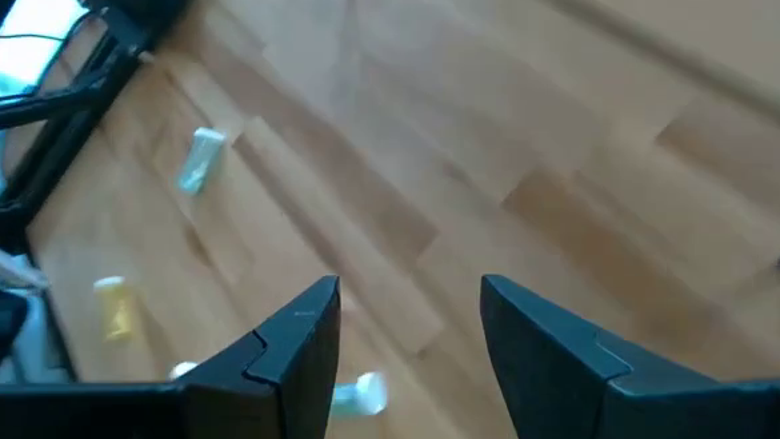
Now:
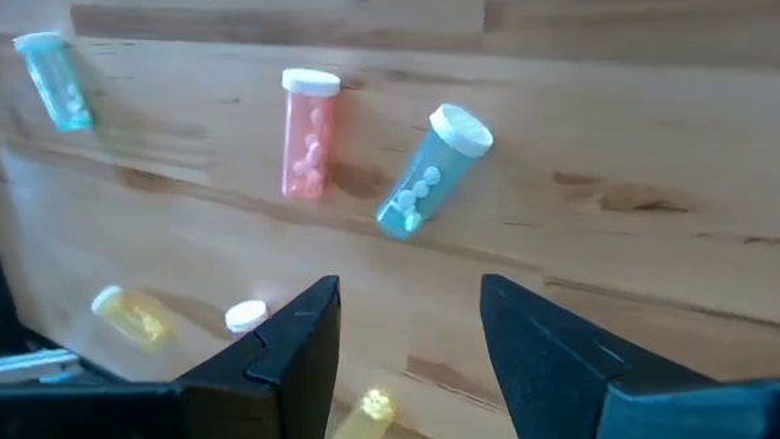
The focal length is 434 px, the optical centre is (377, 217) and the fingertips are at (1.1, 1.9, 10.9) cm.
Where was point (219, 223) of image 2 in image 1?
[217, 308]
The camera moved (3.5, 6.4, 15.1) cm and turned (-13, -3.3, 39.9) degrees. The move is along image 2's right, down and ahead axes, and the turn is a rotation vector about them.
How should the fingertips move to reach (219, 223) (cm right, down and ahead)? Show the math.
Same point in image 1: (217, 308)
Lens distortion: small
Corrected for the turn = (217, 308) rotated by (13, 3.3, -39.9) degrees = (307, 283)
Shift in x = 307 - 219 = 88 px
Pixels from centre = 307 - 377 = -70 px
Depth = (focal length × move right - pixels from centre × move ahead) / shift = (434 × 3.5 - (-70) × 15.1) / 88 = (1519 - (-1057)) / 88 = 2576 / 88 = 29.3 cm
Right of the camera = (x - centre x) × depth / focal length = (219 - 377) × 29.3 / 434 = -10.7 cm
Down from the camera = (y - centre y) × depth / focal length = (223 - 217) × 29.3 / 434 = 0.4 cm
Offset = (right, down, depth) - fingertips = (-10.7, 0.4, 29.3) - (1.1, 1.9, 10.9) = (-11.8, -1.5, 18.4) cm
Between the fingers? no
